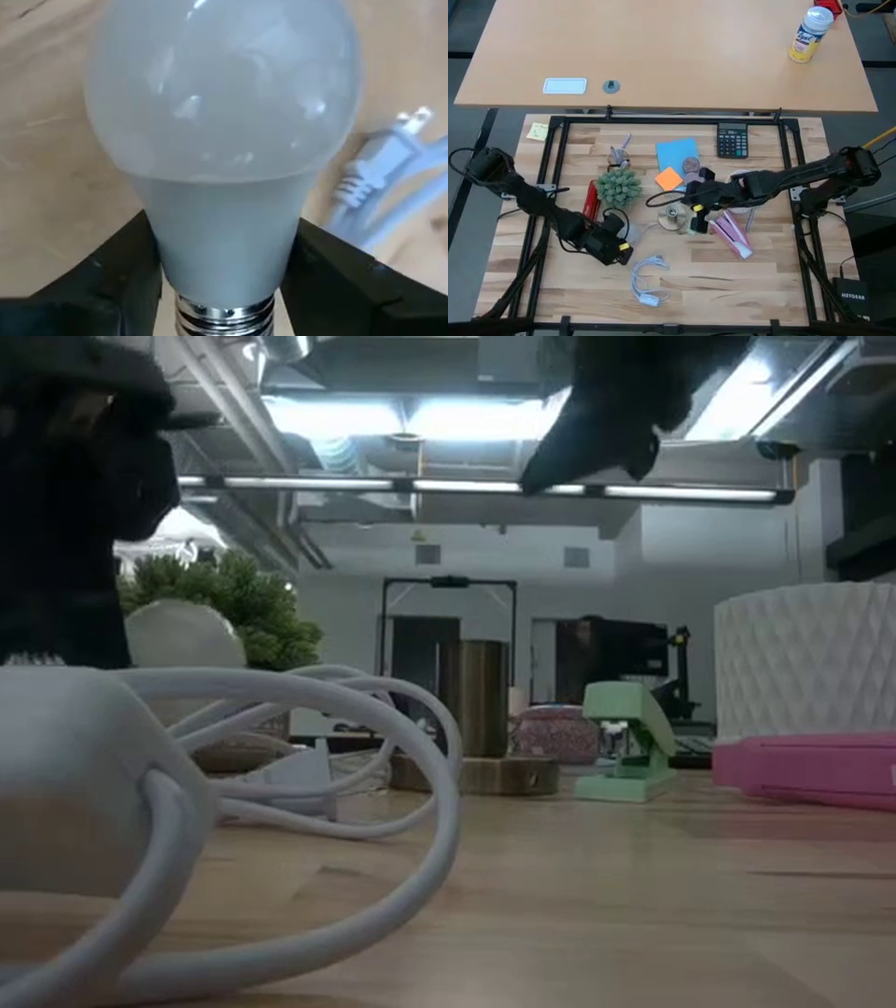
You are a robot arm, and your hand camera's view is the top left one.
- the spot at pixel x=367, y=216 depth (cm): 16.7
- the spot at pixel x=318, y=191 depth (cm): 16.6
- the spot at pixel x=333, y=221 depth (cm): 16.6
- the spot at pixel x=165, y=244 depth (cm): 8.3
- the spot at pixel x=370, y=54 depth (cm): 18.6
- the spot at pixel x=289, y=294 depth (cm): 9.2
